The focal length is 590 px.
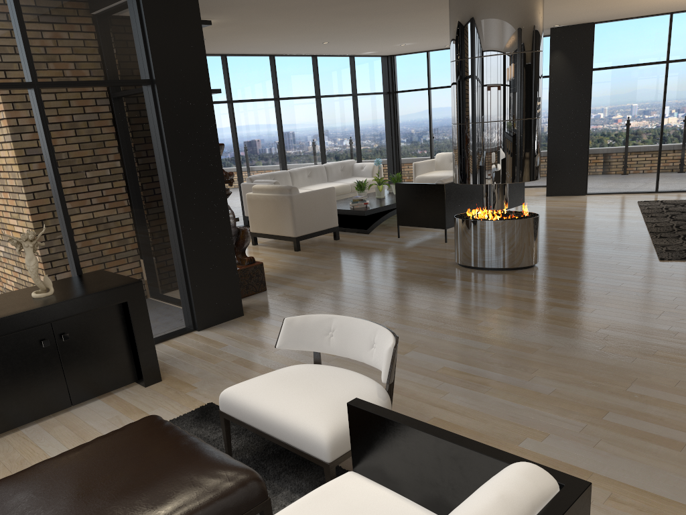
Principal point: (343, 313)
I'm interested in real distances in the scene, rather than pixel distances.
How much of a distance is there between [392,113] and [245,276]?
7.61m

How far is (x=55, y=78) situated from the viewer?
408 centimetres

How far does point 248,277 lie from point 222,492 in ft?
13.3

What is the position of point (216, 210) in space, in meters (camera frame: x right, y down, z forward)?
(-1.08, -0.89, 5.05)

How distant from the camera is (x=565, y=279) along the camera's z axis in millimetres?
5660

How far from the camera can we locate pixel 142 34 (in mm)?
4400

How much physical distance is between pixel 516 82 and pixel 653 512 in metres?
4.31

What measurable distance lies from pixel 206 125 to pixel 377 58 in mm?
8047

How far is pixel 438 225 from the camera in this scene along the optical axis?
764cm

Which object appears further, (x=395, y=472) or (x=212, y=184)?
(x=212, y=184)

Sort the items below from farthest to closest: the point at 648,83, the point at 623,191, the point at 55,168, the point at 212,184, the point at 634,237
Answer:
the point at 623,191 → the point at 648,83 → the point at 634,237 → the point at 212,184 → the point at 55,168

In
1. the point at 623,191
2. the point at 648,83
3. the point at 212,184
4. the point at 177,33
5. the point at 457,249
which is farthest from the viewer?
the point at 623,191

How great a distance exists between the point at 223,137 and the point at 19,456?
7295mm

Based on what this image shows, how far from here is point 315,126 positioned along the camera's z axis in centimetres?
1099

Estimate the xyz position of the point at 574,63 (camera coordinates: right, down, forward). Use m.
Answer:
(3.79, -4.11, 9.69)

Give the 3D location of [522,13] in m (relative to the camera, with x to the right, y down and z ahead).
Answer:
(1.62, -2.72, 5.35)

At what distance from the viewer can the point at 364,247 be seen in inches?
306

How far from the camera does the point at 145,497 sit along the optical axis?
2038 mm

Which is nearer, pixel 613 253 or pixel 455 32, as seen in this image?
pixel 455 32

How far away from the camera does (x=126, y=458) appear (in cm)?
229

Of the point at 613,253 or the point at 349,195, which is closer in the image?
the point at 613,253

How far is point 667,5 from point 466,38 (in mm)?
4563

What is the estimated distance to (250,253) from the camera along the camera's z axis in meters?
8.06
